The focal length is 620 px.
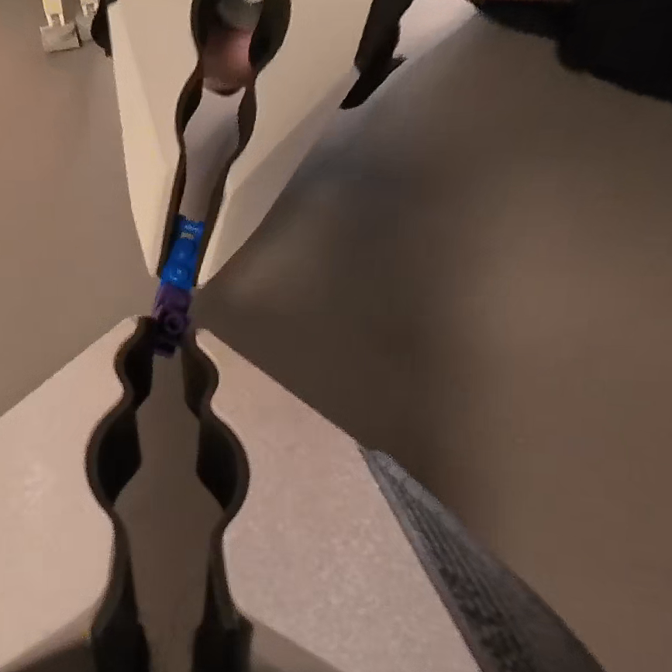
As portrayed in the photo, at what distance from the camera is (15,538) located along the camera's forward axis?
2.75 inches

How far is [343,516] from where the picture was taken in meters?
0.085

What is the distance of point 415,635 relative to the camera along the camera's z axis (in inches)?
2.78

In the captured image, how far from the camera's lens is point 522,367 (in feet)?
0.722

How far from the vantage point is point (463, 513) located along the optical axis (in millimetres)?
186

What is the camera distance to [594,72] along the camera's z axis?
0.311 metres
